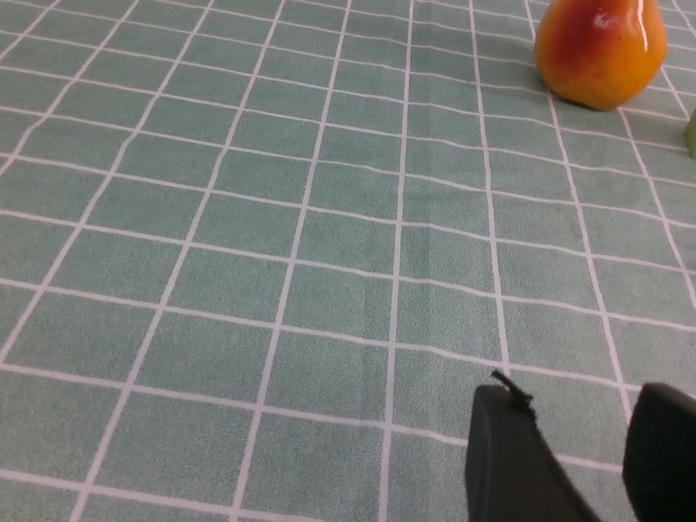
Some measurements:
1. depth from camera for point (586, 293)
Approximately 31.4 cm.
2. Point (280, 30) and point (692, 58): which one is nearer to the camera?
That would be point (280, 30).
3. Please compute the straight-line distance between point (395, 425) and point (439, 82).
It comes to 26.8 cm.
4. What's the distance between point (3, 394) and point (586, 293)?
Just about 25.2 cm.
